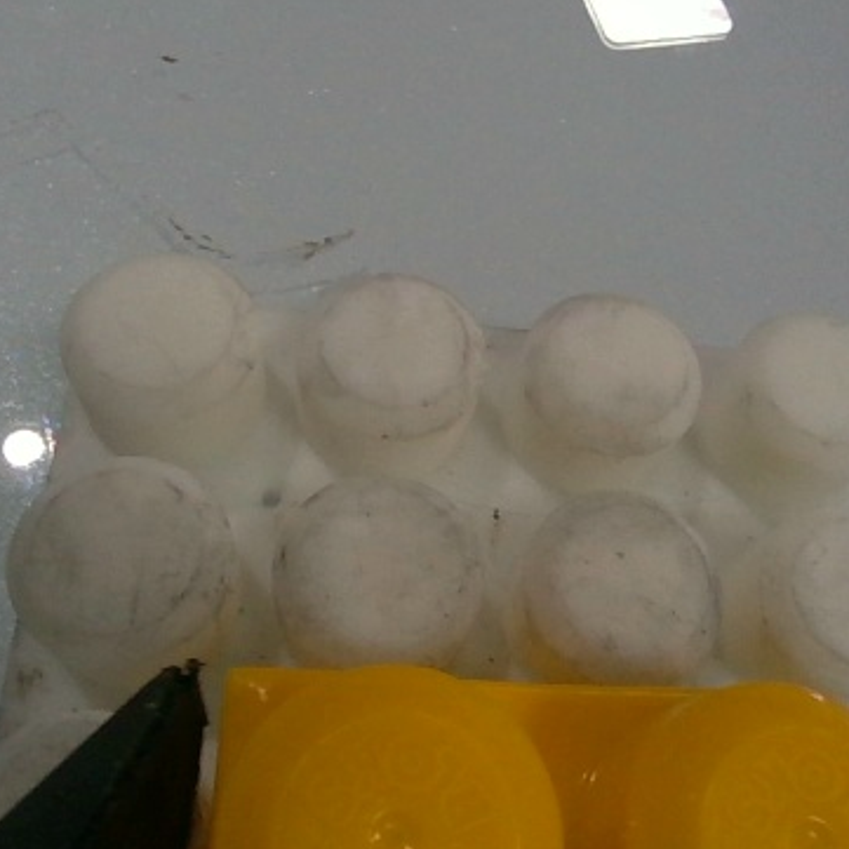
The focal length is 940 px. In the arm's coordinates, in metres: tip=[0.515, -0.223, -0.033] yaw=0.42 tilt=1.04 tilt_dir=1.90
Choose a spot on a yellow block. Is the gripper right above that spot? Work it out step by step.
Yellow block: at (429, 840)
Going straight down, the gripper lands at: (487, 692)
Offset right in the picture ≈ -0.013 m
Offset up in the picture ≈ -0.023 m
Picture right, in the arm's axes = (cos(yaw), sin(yaw)) = (cos(0.42), sin(0.42)) = (0.913, 0.408)
Picture up, in the arm's axes = (-sin(yaw), cos(yaw)) = (-0.408, 0.913)
Move = offset right × picture right + offset up × picture up = -0.013 × (0.913, 0.408) + (-0.023) × (-0.408, 0.913) = (-0.002, -0.026) m
New position = tip + move = (0.515, -0.223) + (-0.002, -0.026) = (0.513, -0.249) m
Length of the move = √((-0.002)² + (-0.026)²) = 0.026 m
Lined up (within 0.02 m)? 0.026 ≥ 0.02, so no
